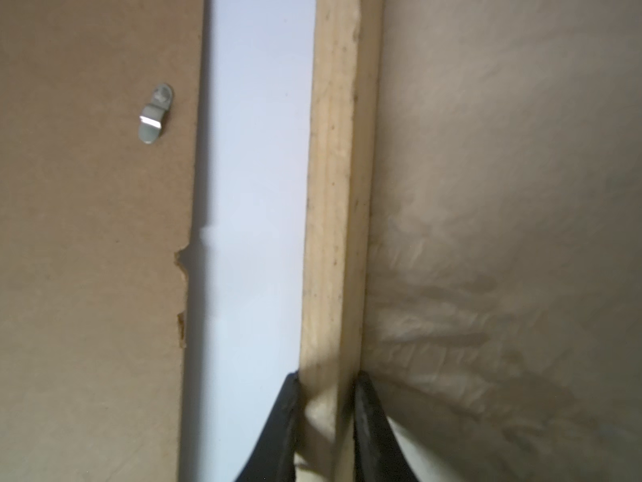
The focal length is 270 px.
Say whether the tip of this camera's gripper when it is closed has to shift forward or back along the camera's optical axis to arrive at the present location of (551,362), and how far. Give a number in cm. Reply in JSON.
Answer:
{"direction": "back", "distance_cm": 2.6}

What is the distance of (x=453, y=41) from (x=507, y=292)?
0.226 feet

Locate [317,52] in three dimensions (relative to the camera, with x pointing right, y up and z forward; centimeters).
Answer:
(-0.1, 5.2, 8.0)

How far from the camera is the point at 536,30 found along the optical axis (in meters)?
0.067

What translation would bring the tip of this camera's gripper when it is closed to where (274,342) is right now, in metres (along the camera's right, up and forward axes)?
(-0.020, 0.011, 0.016)

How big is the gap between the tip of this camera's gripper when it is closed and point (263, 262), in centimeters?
5.0

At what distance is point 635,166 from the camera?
2.32 inches

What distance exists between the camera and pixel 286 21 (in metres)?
0.100

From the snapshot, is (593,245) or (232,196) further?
(232,196)

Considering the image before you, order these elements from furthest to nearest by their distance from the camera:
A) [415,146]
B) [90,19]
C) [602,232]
[90,19]
[415,146]
[602,232]

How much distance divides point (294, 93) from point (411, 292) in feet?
0.257

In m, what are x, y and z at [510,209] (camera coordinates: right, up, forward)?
(0.051, 0.008, 0.072)

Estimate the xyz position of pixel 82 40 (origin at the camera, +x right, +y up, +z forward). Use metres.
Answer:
(-0.125, 0.099, 0.143)

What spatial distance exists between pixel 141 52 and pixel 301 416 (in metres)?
0.159

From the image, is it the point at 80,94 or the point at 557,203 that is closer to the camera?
the point at 557,203

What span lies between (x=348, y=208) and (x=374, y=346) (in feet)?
0.161

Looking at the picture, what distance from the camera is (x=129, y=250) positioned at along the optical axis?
132mm

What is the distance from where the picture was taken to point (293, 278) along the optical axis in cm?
10.6

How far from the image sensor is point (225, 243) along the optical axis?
0.115 m

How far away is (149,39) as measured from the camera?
0.124m

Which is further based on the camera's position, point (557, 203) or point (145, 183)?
point (145, 183)

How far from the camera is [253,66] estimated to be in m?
0.107

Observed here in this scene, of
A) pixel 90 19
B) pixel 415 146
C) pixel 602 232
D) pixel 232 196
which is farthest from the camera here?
pixel 90 19

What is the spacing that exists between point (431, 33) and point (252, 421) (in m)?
0.153

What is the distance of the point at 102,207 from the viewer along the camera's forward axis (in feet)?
0.453

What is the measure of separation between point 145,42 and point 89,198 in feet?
0.253

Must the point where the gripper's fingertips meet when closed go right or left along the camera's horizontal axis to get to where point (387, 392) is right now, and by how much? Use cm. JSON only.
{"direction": "right", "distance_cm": 2.2}
